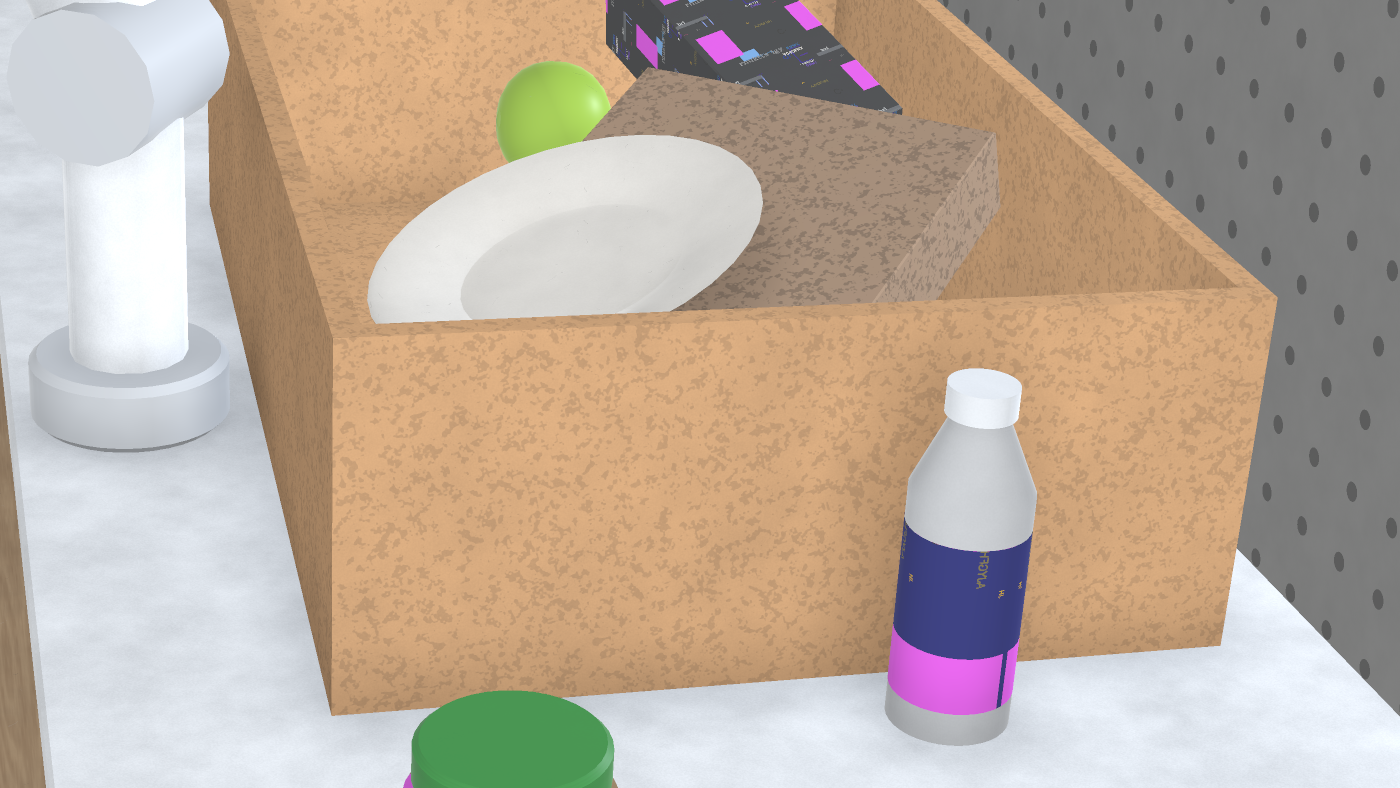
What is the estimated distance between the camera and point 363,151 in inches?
63.38

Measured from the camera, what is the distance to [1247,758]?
1101mm

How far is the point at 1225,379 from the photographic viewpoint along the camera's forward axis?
44.40 inches

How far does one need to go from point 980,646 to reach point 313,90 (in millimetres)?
679

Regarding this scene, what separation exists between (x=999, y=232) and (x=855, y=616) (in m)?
0.332

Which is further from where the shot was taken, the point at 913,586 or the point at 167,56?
the point at 167,56

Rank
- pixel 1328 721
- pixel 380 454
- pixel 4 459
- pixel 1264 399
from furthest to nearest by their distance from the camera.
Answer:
pixel 4 459
pixel 1264 399
pixel 1328 721
pixel 380 454

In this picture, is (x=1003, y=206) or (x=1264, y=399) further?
(x=1264, y=399)

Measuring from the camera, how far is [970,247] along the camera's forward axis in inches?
49.79

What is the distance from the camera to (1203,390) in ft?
3.698

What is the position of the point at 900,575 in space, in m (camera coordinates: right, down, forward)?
(0.083, 0.075, 1.087)

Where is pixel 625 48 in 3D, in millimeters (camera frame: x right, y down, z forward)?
(-42, -193, 1468)

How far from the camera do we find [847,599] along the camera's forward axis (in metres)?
1.127

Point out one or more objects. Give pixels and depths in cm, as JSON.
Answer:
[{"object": "plate", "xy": [573, 234], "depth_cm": 122.3}]

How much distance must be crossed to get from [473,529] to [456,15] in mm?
596

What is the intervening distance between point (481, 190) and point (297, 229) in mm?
151

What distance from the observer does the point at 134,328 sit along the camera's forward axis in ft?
4.227

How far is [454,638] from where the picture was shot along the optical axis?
1086 mm
